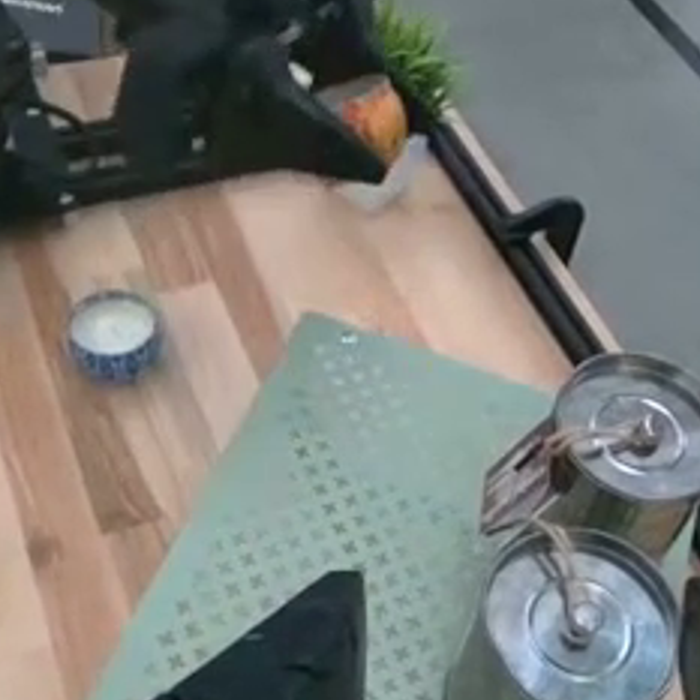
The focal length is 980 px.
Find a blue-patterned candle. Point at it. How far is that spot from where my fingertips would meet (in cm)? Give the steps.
Where the fingertips would meet: pixel (527, 615), depth ≈ 10.9 cm
Blue-patterned candle: pixel (115, 337), depth ≈ 65.1 cm
Ahead = object depth − fingertip depth = 65.1 − 10.9 = 54.2 cm
Right of the fingertips ≈ -22.3 cm
Down from the fingertips ≈ -9.3 cm
Total distance = √(ahead² + right² + down²) = √(54.2² + (-22.3)² + (-9.3)²) = 59.3 cm
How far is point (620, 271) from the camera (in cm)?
209.2
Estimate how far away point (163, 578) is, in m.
0.426
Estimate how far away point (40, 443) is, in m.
0.632
